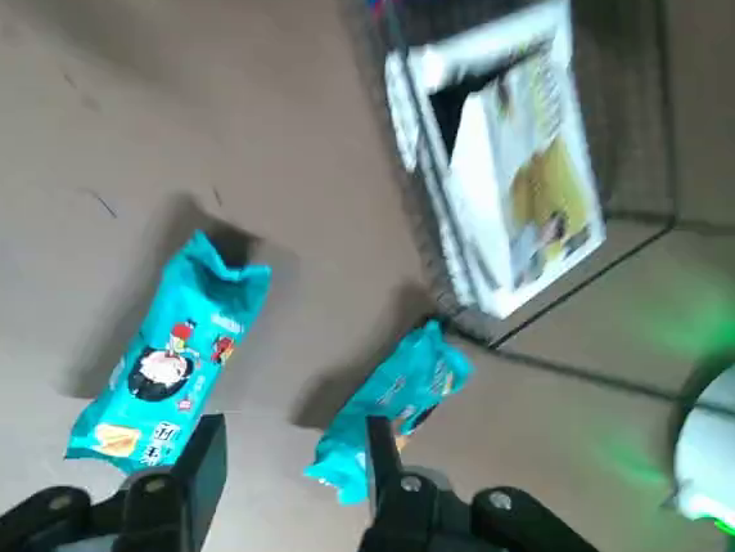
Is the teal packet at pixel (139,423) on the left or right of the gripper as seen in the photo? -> left
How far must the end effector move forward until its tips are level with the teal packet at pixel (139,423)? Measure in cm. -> 8
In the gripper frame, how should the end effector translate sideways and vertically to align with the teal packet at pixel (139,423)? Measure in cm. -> left: 8; down: 3
